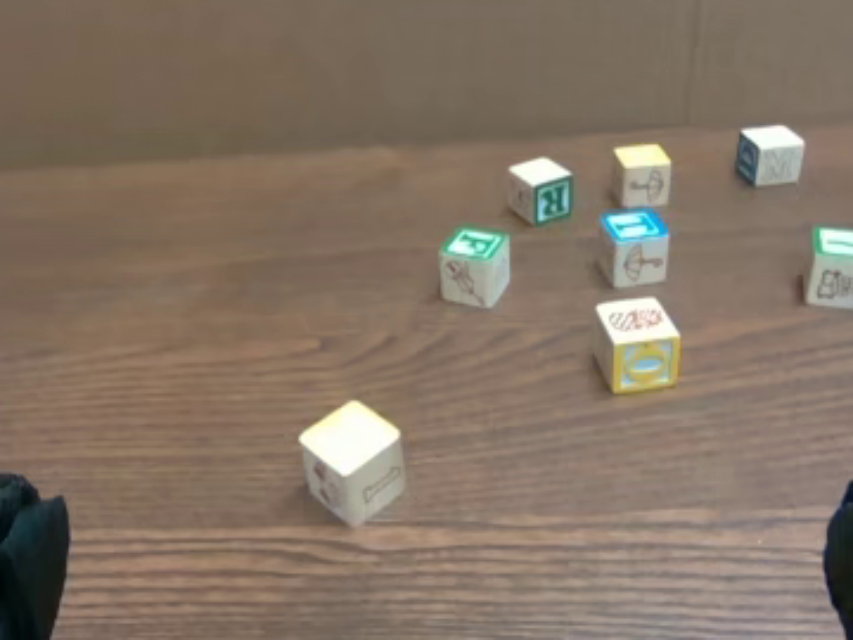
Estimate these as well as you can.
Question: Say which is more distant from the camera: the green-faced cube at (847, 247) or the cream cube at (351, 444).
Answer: It would be the green-faced cube.

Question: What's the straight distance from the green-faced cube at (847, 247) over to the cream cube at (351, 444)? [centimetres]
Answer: ~26.8 centimetres

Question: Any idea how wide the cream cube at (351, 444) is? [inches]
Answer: Around 1.6 inches across.

